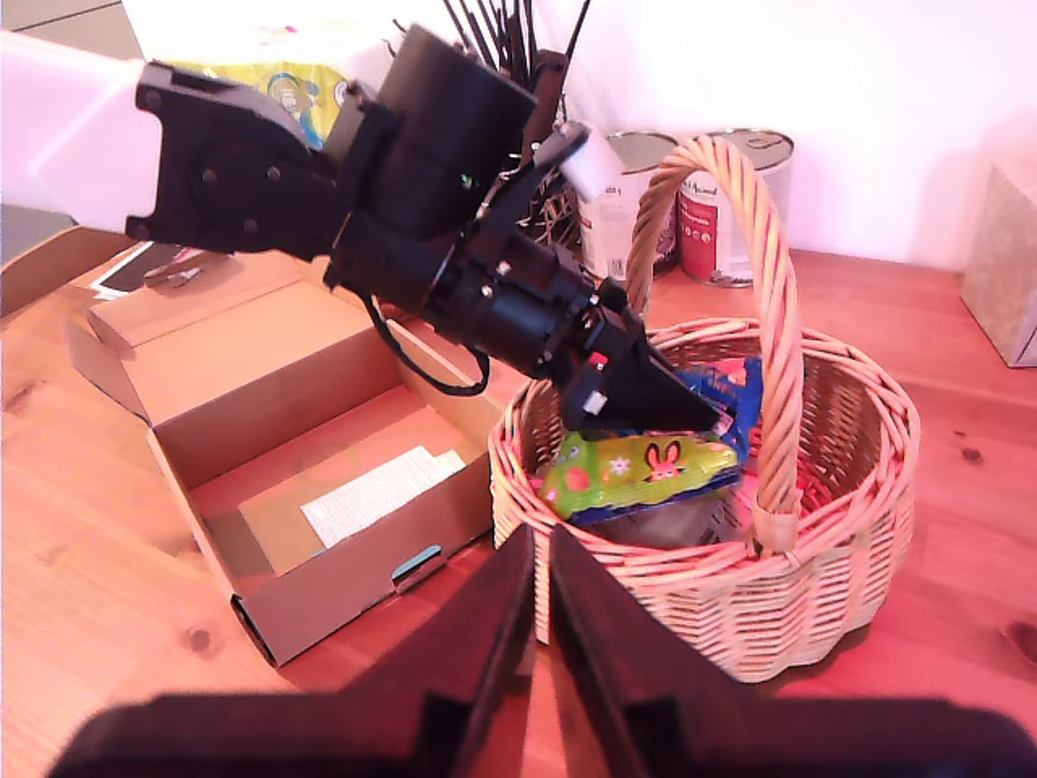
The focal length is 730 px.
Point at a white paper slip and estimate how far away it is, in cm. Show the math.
Position in the image: (381, 493)
Opposite edges: (312, 528), (456, 452)
Span in the image = √((456 - 312)² + (528 - 452)²) = 163 px
Actual span ≈ 11.5 cm
Distance = focal length × actual span / span in the image = 730 × 11.5 / 163 = 51.5 cm
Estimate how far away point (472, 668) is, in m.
0.083
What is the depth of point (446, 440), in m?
0.568
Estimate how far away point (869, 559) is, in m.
0.332
